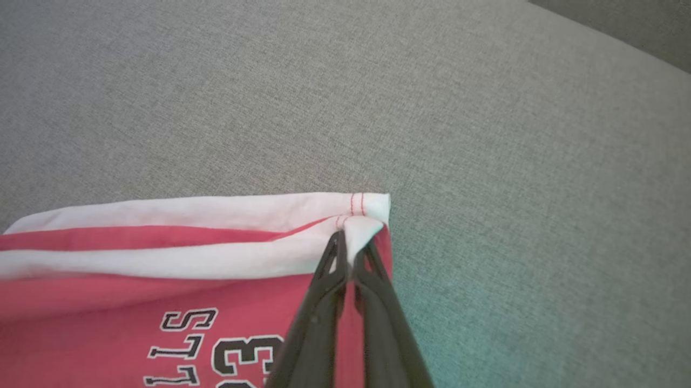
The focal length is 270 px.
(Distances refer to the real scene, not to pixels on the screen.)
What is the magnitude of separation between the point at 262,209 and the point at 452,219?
0.326 feet

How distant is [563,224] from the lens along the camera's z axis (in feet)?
0.458

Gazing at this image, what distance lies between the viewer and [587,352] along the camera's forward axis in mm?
124

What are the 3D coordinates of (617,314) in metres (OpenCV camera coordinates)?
(0.136, 0.060, 0.127)

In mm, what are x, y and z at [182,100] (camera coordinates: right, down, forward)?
(-109, -63, 177)

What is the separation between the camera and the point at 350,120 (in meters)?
0.162

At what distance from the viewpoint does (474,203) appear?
0.477 feet

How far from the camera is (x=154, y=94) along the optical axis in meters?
0.181

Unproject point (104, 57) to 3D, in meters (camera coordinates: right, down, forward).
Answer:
(-0.177, -0.101, 0.189)

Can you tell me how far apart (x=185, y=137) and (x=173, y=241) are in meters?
0.074

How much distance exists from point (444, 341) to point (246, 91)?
18.4cm

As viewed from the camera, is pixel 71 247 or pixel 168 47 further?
pixel 168 47

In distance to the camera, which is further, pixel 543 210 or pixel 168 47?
pixel 168 47

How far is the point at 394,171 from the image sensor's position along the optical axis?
0.151 meters

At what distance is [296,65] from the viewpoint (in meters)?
0.175

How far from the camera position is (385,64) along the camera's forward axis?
0.169 metres

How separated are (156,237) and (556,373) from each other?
0.203 meters

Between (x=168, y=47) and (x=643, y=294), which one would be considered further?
(x=168, y=47)

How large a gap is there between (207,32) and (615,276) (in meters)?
0.293

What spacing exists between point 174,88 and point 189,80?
0.48 inches

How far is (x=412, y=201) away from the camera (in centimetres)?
14.7
